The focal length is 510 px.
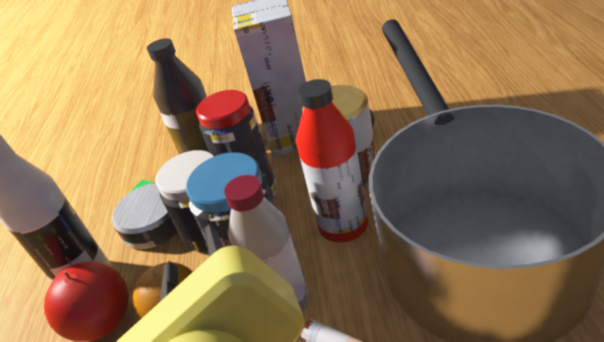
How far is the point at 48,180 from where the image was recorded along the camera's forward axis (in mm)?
493

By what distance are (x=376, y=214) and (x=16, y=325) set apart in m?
0.415

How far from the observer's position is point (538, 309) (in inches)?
15.05

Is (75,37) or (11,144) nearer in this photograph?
(11,144)

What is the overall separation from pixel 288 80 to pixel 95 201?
1.037 ft

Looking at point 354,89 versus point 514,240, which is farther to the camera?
point 354,89

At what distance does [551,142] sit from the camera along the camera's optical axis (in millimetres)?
477

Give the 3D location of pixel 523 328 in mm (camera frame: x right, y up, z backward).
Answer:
(175, -124, -399)

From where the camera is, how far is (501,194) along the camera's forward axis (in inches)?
21.67

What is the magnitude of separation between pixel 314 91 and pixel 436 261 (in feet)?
0.596

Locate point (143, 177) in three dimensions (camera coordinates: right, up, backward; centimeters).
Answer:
(-22.3, -0.9, -71.3)

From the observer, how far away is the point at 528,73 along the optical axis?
0.719m

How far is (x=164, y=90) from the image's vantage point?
586mm

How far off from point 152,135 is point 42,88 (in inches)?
14.64

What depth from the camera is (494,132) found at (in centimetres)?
50.8

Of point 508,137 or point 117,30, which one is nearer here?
point 508,137

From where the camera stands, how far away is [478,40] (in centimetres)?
81.5
